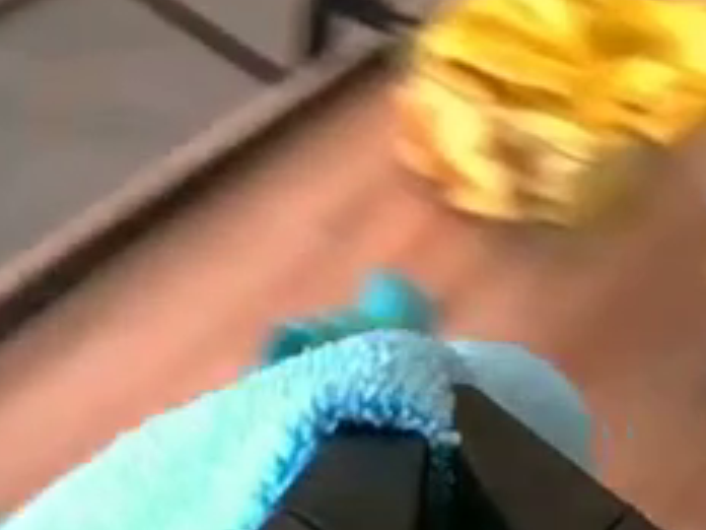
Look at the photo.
camera range to pixel (x=661, y=214): 28.2 inches
range to pixel (x=290, y=269): 25.4 inches
camera range to pixel (x=159, y=16): 87.5 inches
pixel (x=59, y=169) distance from lens: 74.4 inches
camera-to-pixel (x=171, y=266) distance: 25.1 inches
pixel (x=324, y=421) depth value: 3.8 inches
